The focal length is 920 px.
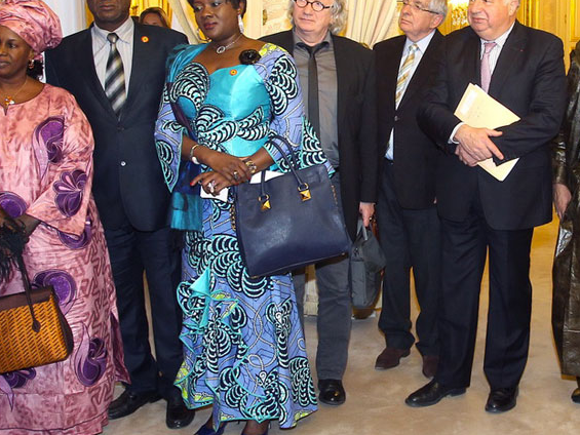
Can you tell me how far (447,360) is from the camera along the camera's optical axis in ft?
12.9

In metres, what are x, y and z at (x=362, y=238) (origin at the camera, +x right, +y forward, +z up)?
(0.33, 4.18, -0.10)

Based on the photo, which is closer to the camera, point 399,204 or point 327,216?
point 327,216

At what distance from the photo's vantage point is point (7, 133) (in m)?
3.34

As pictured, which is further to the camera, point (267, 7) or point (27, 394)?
point (267, 7)

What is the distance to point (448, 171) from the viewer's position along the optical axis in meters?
3.74

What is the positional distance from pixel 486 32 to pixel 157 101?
4.39 feet

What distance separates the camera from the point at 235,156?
11.0 feet

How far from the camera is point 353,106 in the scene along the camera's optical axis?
3.96m

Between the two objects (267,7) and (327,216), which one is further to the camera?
(267,7)

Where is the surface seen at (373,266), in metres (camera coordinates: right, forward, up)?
(0.39, 4.31, -0.23)

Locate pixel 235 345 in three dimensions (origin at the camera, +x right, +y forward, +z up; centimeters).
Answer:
(-20, 352, -48)

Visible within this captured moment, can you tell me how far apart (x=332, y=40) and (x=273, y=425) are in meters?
1.63

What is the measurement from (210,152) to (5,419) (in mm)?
1242

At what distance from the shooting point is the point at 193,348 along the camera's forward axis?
363cm

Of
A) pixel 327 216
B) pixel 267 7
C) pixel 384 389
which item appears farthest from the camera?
pixel 267 7

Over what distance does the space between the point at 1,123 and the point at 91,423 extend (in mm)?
1155

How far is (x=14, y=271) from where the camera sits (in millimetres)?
3405

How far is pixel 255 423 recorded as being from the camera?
141 inches

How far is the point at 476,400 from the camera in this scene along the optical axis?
3.95 metres

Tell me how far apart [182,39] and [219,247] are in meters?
0.98

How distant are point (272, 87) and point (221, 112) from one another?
0.67 ft

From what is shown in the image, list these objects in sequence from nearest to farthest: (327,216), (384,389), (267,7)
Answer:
(327,216)
(384,389)
(267,7)
